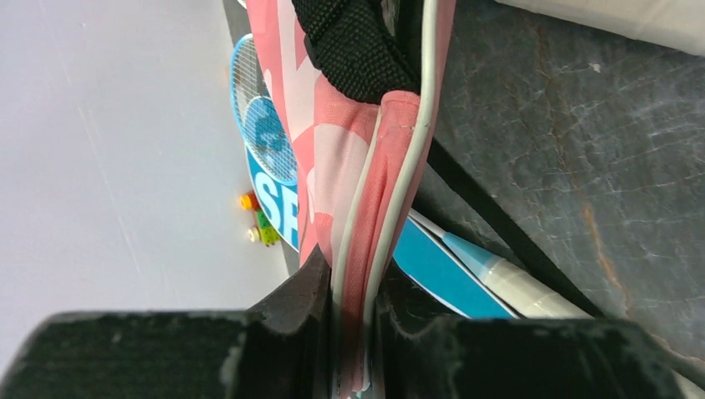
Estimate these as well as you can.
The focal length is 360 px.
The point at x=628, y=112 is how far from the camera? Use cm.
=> Around 19 cm
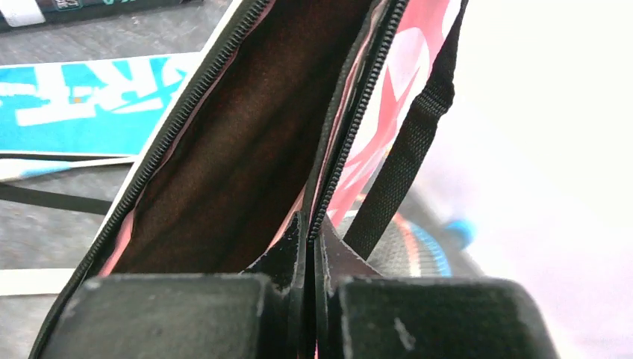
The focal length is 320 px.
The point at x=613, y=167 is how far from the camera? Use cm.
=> Around 38 cm
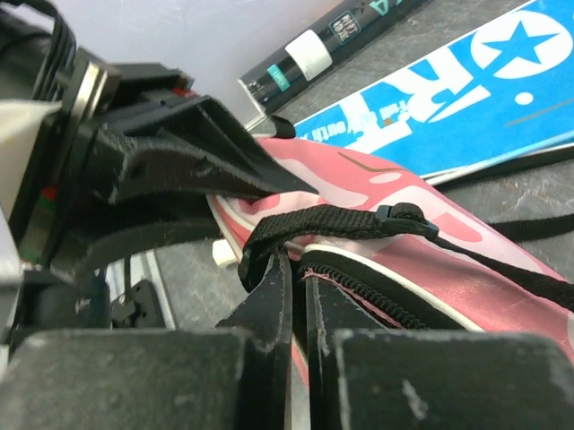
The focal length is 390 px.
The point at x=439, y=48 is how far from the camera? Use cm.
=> Around 45 cm
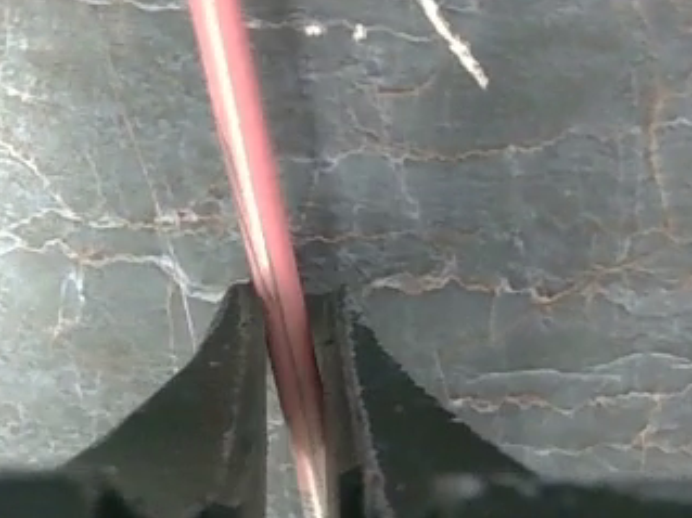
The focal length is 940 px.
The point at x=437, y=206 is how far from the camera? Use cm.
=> Around 15 cm
